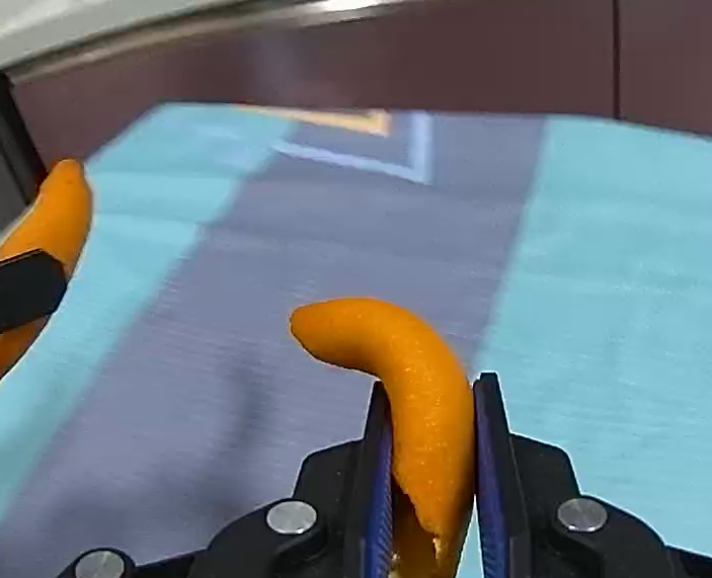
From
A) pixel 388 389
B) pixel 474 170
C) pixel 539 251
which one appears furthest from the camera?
pixel 474 170

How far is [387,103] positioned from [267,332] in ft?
1.380

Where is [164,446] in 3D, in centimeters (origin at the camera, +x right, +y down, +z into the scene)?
(-7.8, 6.4, 23.9)

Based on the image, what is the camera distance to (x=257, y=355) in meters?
0.266

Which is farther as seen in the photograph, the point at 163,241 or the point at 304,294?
the point at 163,241

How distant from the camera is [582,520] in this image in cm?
7.3

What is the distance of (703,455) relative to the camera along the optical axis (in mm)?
180

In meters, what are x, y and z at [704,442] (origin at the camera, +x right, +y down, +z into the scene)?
(0.117, 0.055, 0.184)

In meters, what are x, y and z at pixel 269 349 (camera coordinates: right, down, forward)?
(-0.037, 0.026, 0.267)

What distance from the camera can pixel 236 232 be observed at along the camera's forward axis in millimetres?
338

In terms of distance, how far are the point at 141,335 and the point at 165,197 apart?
4.86 inches

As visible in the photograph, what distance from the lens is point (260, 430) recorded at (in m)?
0.236

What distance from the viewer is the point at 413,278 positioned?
0.279 metres

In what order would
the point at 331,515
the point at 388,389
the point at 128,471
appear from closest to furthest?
the point at 331,515 → the point at 388,389 → the point at 128,471

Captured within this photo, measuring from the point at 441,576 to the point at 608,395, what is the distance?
0.458 feet

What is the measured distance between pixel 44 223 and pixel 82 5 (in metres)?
0.585

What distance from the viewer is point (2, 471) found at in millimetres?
244

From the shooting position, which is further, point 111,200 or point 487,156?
point 111,200

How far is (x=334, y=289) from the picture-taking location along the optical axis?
0.937 ft

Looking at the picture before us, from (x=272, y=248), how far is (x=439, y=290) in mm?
96

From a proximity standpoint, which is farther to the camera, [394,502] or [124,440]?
[124,440]

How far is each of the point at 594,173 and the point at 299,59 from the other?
0.402 meters

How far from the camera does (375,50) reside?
593 millimetres
